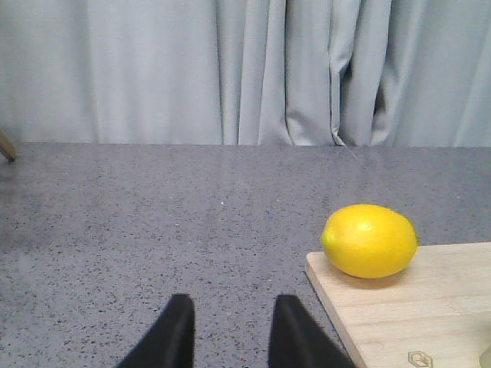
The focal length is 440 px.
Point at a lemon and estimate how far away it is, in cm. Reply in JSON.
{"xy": [367, 240], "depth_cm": 36.2}
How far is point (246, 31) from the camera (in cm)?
64.9
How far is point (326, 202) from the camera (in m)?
0.571
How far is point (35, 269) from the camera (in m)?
0.416
